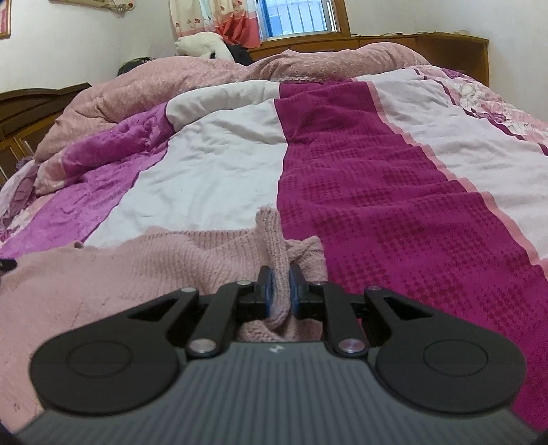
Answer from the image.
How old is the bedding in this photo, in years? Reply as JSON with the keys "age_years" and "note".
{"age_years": null, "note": "The photo can't show how old the bedding is."}
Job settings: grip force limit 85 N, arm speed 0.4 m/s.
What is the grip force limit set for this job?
85 N
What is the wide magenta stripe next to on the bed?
White stretches of fabric
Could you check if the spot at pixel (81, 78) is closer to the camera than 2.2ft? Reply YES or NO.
NO
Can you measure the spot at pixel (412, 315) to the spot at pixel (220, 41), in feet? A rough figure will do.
8ft
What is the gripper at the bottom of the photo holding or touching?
It is touching a bunched-up fold of pale pink fabric between its dark fingers.
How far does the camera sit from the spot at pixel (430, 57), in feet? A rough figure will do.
5ft
